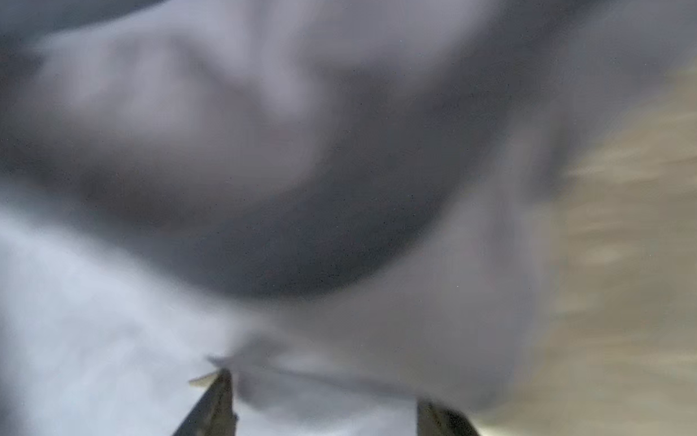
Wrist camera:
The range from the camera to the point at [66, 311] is 0.098 m.
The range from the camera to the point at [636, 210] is 0.083 m.
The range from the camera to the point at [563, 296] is 0.090 m.
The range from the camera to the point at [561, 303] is 0.090 m.
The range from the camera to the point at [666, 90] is 0.078 m.
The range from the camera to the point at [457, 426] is 0.083 m.
